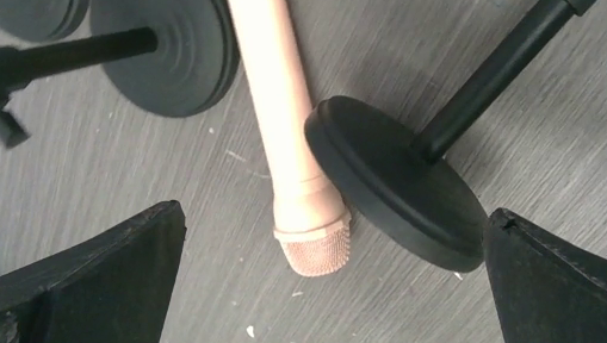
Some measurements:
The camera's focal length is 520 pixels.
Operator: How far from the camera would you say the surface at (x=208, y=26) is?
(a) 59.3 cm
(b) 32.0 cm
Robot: b
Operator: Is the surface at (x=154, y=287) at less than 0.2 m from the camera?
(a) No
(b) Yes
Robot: b
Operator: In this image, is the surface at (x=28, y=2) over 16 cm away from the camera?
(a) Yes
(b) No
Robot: a
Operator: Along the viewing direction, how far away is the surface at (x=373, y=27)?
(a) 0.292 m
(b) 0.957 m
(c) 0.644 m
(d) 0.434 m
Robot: a
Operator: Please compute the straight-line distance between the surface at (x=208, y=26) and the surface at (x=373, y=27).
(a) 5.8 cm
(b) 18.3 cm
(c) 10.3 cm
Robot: c
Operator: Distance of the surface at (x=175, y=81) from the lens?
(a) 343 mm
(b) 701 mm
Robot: a
